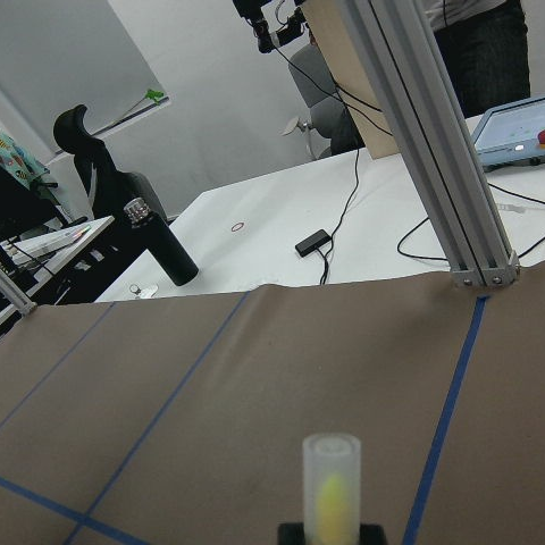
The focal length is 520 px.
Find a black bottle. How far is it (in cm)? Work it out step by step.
Position in the image: (151, 227)
Edges: (128, 203), (191, 278)
Span in pixels = √((191 - 128)² + (278 - 203)²) = 98 px
True span ≈ 23.2 cm
Distance = focal length × true span / span in pixels = 520 × 23.2 / 98 = 123.1 cm
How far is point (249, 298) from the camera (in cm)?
84.4
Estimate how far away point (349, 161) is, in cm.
137.9
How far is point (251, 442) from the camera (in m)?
0.586
